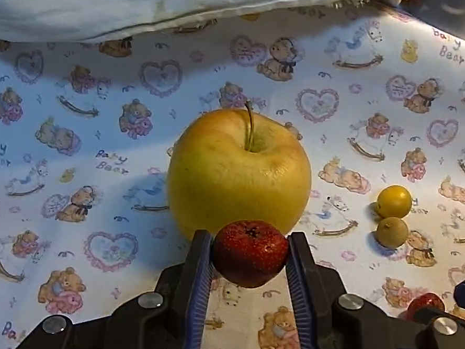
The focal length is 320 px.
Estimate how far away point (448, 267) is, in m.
0.20
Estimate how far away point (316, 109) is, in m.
0.26
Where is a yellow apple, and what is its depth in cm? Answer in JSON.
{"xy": [219, 182], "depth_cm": 16.0}
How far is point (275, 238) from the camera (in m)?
0.11
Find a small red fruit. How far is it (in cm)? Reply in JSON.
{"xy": [248, 250], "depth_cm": 10.6}
